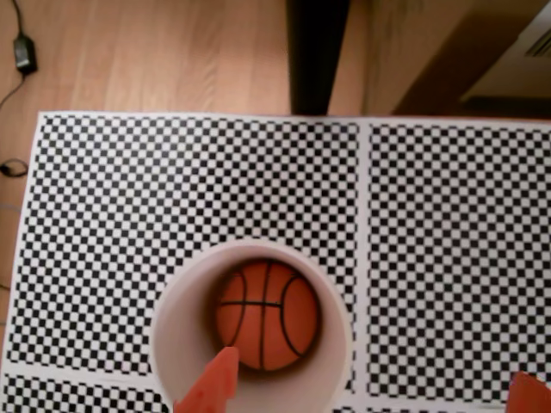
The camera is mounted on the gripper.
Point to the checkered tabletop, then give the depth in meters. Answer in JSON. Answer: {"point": [448, 241], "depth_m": 0.223}
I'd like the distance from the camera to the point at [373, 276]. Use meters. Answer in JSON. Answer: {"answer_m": 0.224}
